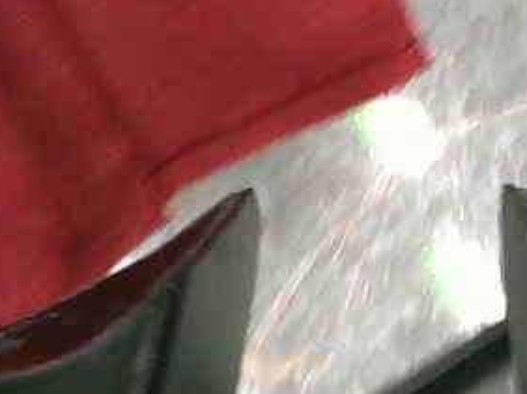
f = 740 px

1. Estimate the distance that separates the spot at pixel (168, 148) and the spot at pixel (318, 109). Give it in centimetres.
~3.8 cm
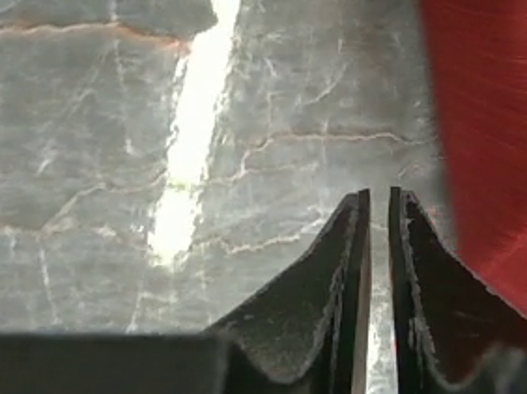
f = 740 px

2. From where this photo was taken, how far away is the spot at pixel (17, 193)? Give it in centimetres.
~20.3 cm
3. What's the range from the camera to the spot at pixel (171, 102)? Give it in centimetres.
~20.3 cm
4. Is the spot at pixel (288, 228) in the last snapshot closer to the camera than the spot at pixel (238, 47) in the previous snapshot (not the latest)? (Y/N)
N
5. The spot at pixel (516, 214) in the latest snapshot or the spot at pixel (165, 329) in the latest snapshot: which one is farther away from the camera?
the spot at pixel (165, 329) in the latest snapshot
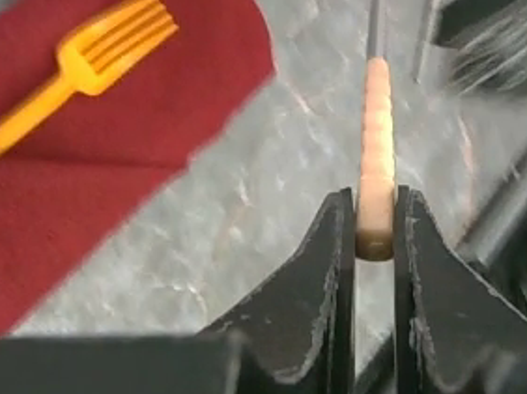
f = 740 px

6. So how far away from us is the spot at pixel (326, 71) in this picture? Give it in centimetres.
~42.4 cm
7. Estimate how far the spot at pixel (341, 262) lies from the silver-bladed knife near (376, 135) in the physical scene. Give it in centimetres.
~6.0 cm
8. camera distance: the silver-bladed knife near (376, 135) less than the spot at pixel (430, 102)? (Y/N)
Y
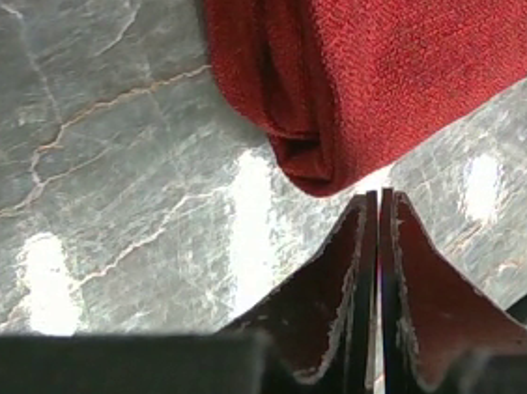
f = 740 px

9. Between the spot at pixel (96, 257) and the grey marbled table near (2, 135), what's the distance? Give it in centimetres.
~3.6 cm
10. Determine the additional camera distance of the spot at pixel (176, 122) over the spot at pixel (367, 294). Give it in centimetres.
~4.3 cm
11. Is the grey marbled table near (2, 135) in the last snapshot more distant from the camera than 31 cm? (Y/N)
N
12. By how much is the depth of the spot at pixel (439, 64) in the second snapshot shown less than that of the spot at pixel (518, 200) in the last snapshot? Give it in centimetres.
6.8 cm
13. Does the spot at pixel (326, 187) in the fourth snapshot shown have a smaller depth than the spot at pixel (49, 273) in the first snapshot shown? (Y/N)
Y
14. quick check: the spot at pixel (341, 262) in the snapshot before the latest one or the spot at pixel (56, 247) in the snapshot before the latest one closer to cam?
the spot at pixel (341, 262) in the snapshot before the latest one
